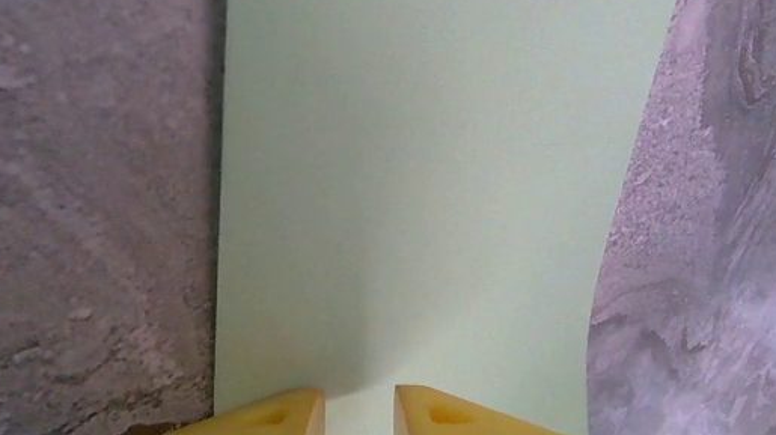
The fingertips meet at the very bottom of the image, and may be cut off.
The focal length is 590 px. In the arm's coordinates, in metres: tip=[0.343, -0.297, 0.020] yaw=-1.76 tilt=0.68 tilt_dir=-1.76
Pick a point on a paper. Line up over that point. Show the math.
Paper: pixel (436, 94)
Where the gripper would land: (341, 407)
Gap right in the picture ≈ 0.016 m
Gap up in the picture ≈ 0.049 m
Picture right, in the arm's axes = (cos(yaw), sin(yaw)) = (cos(-1.76), sin(-1.76)) = (-0.188, -0.982)
Picture up, in the arm's axes = (-sin(yaw), cos(yaw)) = (0.982, -0.188)
Move = gap right * picture right + gap up * picture up = 0.016 * (-0.188, -0.982) + 0.049 * (0.982, -0.188) = (0.045, -0.025) m
New position = tip + move = (0.343, -0.297) + (0.045, -0.025) = (0.388, -0.322) m
Distance to move = sqrt(0.045^2 + (-0.025)^2) = 0.051 m
Lined up to begin with (within 0.02 m)? 0.051 >= 0.02, so no
